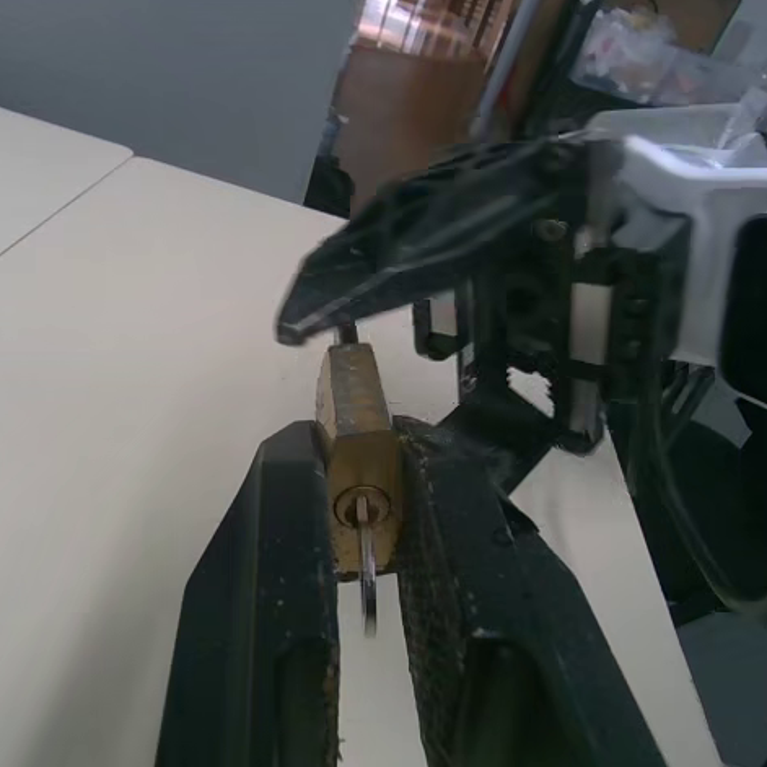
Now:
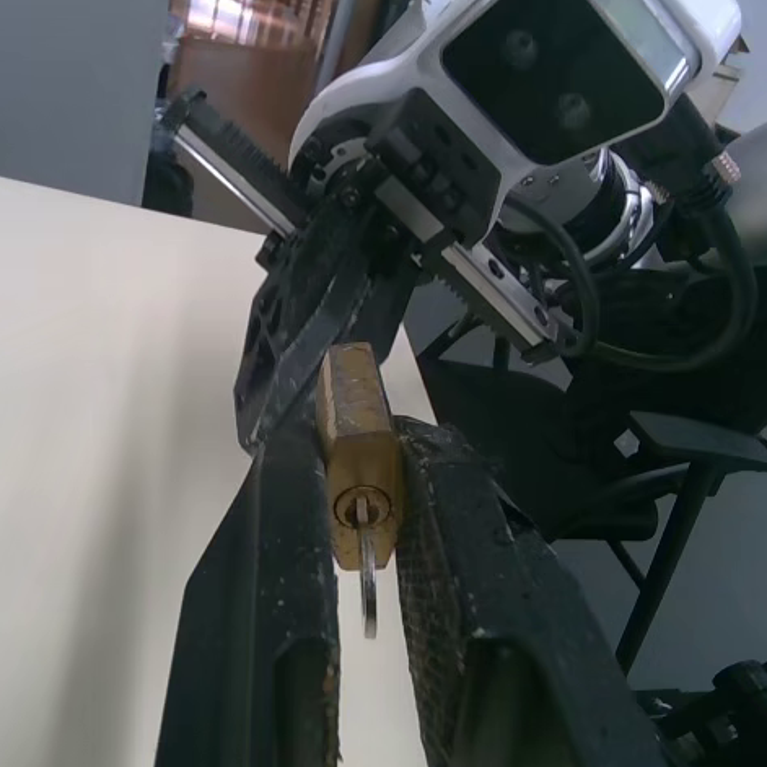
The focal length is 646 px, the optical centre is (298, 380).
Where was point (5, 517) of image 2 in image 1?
[182, 513]
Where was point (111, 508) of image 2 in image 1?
hidden
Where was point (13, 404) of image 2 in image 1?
[194, 399]
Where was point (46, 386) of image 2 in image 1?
[225, 384]
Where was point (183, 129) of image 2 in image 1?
moved
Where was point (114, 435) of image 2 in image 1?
hidden
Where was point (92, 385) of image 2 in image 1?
[268, 388]
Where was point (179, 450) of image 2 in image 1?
hidden
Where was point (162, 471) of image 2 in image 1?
hidden
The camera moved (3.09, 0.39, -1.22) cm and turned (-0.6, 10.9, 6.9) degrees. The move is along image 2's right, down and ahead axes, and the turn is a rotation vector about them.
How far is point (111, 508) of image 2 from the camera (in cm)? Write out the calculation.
In image 1: hidden, so can't triangulate
Estimated depth ~ 28.0 cm
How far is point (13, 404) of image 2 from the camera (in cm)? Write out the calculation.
In image 1: (194, 399)
Lens distortion: small
Without the rotation = (194, 399) rotated by (0.6, -10.9, -6.9) degrees = (66, 414)
Parallax in x = 66 - 13 = 53 px
Pixels from centre = 66 - 298 = -232 px
Depth = (focal length * move right - pixels from centre * move ahead) / parallax = (646 * 3.09 - (-232) * (-1.22)) / 53 = (1996.14 - 283.04) / 53 = 1713.1 / 53 = 32.3 cm
